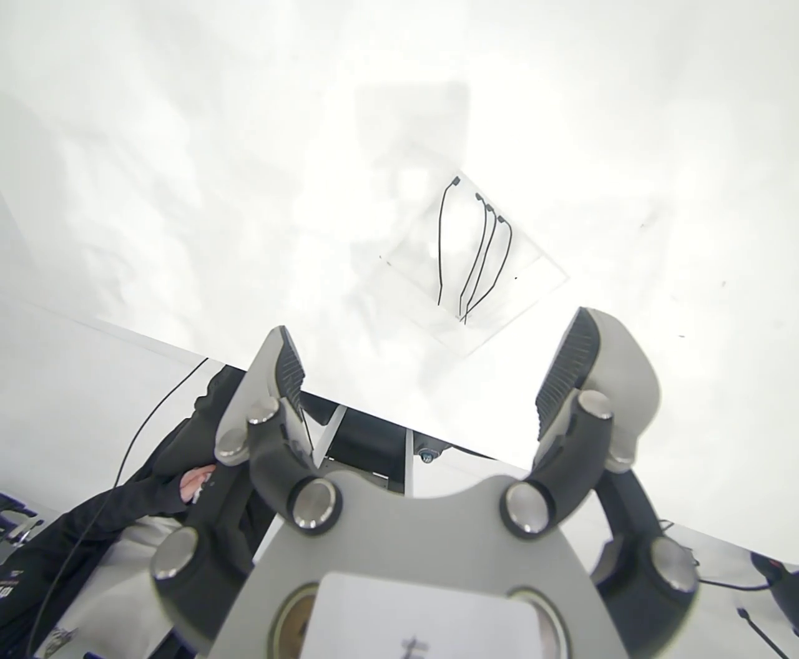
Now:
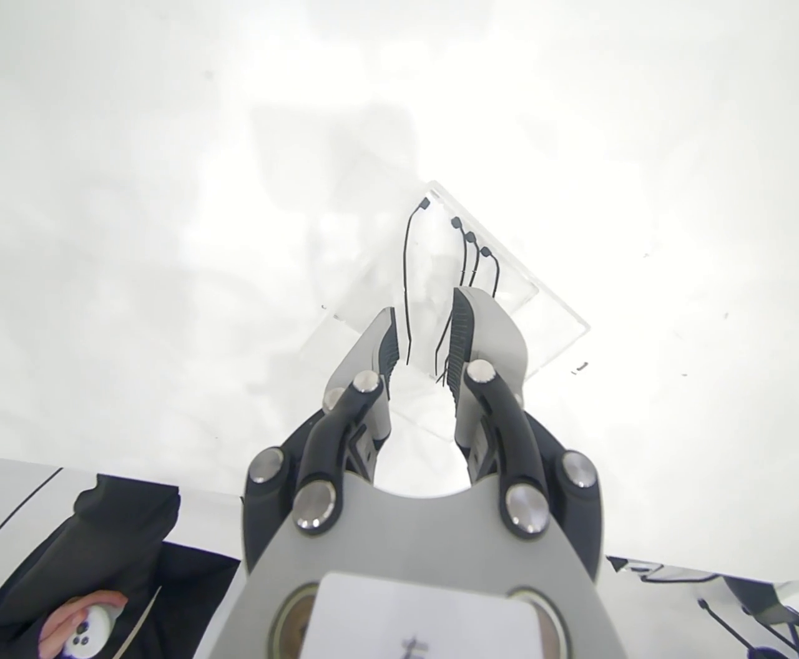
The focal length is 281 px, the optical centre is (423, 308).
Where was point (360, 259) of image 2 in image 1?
[407, 222]
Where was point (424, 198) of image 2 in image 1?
[456, 177]
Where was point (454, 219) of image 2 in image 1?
[477, 194]
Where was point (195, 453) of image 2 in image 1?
hidden
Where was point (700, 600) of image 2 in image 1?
[740, 609]
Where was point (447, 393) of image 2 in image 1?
[467, 330]
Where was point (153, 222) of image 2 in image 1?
[279, 193]
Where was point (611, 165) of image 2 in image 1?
[608, 149]
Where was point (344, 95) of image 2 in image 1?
[401, 103]
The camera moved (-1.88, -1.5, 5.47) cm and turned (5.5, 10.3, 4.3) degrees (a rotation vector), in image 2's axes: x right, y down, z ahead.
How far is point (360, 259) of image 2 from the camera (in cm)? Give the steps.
Match in image 1: (407, 222)
Lens distortion: small
Without the rotation = (407, 222) rotated by (-5.5, -10.3, -4.3) degrees = (351, 252)
Parallax in x = 351 − 360 = -9 px, too small to triangulate
Estimated depth ≈ 14.3 cm
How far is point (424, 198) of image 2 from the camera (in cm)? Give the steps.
Match in image 1: (456, 177)
Lens distortion: small
Without the rotation = (456, 177) rotated by (-5.5, -10.3, -4.3) degrees = (396, 209)
Parallax in x = 396 − 424 = -28 px
Pixels from centre = 396 − 423 = -27 px
Depth = (focal length × move right − pixels from centre × move ahead) ÷ parallax = (281 × (-1.88) − (-27) × 5.47) ÷ (-28) = (-528.28 − (-147.69)) ÷ (-28) = -380.59 ÷ (-28) = 13.6 cm
